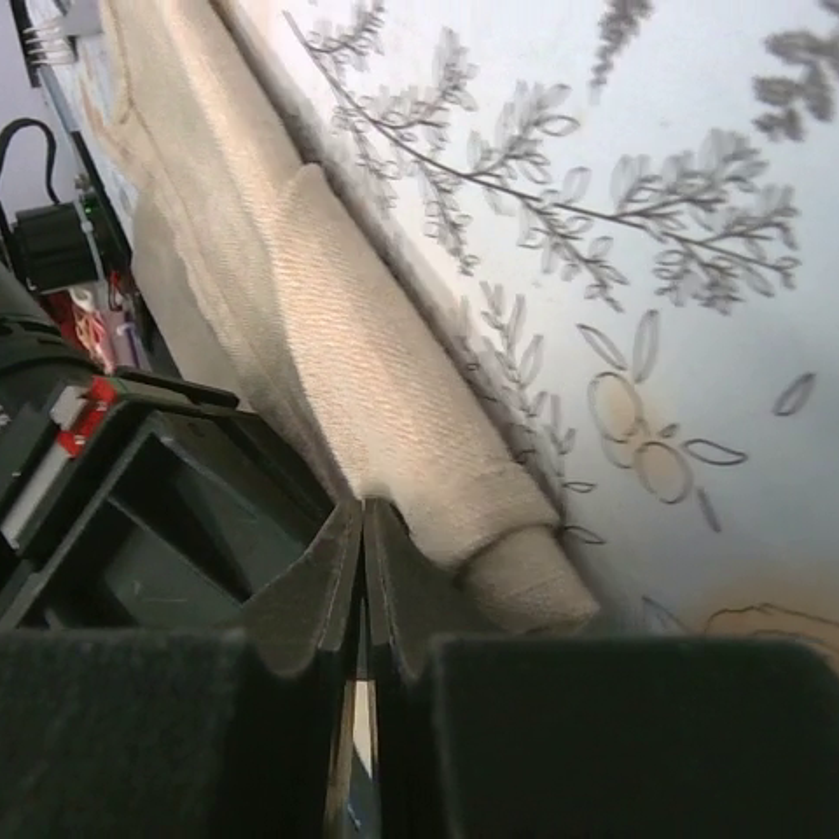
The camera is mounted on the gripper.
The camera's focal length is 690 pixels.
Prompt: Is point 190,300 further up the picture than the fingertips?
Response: Yes.

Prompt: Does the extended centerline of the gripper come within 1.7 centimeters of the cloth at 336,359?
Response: No.

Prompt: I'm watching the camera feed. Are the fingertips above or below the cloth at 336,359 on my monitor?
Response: Below.

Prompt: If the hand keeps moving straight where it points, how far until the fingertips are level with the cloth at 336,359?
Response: About 0.5 inches.

